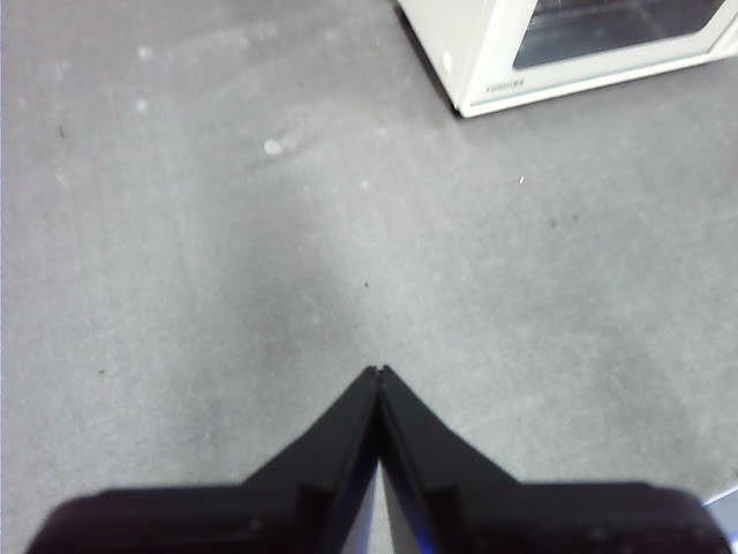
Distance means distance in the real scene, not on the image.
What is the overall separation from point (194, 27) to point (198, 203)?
0.734ft

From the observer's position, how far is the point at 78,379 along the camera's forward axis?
0.399m

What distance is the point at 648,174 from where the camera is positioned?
0.531m

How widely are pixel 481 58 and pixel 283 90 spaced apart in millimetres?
206

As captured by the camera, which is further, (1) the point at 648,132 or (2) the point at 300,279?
(1) the point at 648,132

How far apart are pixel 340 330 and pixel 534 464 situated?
182mm

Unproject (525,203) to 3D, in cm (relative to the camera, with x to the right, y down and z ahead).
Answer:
(14.2, -7.1, 50.3)

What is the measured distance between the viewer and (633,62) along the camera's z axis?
0.532m

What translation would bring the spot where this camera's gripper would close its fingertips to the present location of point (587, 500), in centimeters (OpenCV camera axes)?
(2.1, -0.7, -6.9)

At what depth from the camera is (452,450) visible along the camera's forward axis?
0.087 meters

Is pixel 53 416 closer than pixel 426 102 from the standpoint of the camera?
Yes

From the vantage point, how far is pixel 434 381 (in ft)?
1.383

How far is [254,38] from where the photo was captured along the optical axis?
22.20 inches

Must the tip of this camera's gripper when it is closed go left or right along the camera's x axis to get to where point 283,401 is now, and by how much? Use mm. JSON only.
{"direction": "left", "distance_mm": 74}

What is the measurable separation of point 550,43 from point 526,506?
1.594 ft

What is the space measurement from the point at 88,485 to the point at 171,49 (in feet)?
1.388

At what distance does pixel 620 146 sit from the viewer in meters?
0.544

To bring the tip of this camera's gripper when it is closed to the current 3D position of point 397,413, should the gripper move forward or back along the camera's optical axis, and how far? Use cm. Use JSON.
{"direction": "back", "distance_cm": 2.2}

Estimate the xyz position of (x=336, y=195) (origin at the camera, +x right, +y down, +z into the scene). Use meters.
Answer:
(-0.039, -0.077, 0.489)

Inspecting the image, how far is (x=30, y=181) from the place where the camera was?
467 millimetres

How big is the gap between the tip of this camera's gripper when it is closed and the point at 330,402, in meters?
0.294

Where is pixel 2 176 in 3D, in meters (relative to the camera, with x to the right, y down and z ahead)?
(-0.333, -0.091, 0.467)

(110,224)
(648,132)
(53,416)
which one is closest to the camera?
(53,416)

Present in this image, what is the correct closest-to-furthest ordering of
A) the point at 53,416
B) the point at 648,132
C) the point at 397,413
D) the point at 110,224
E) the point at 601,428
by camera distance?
the point at 397,413 → the point at 53,416 → the point at 601,428 → the point at 110,224 → the point at 648,132

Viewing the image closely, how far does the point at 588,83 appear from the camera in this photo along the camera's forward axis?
53.3 centimetres

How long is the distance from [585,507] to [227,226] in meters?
0.445

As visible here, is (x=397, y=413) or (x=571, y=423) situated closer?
(x=397, y=413)
